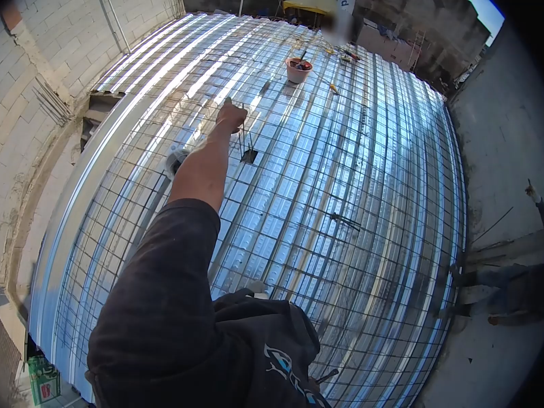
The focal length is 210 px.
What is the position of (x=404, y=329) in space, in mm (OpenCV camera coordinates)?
(1120, 987, 1220)

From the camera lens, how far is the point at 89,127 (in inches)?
72.82

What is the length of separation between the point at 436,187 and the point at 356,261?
4.152 ft

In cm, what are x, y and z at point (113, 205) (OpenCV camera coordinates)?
(-125.5, 0.0, 131.8)

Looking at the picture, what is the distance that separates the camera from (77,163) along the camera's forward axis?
1.410 metres

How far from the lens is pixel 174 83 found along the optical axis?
1.795 m

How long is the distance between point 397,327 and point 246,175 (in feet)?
5.598

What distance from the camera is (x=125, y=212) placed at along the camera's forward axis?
133.4 cm

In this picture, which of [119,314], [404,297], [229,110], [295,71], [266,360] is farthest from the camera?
[295,71]

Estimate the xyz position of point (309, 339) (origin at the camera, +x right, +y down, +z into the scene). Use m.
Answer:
(0.118, 0.385, 0.501)

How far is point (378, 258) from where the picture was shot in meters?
1.418

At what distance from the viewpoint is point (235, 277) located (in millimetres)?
1281

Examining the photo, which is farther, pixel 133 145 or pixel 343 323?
pixel 133 145

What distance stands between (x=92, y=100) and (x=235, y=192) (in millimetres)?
2463

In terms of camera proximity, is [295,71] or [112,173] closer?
[112,173]

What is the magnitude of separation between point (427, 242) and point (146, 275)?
203.2cm

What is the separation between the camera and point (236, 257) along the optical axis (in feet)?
4.400

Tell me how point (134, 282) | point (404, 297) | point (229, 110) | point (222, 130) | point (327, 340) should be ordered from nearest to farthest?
point (134, 282), point (222, 130), point (229, 110), point (327, 340), point (404, 297)

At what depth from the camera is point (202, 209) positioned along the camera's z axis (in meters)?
0.238

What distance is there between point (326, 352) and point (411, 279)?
0.902 m

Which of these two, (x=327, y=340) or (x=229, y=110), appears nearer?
(x=229, y=110)

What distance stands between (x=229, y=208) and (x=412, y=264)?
5.068 ft

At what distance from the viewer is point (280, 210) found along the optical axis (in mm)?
1448
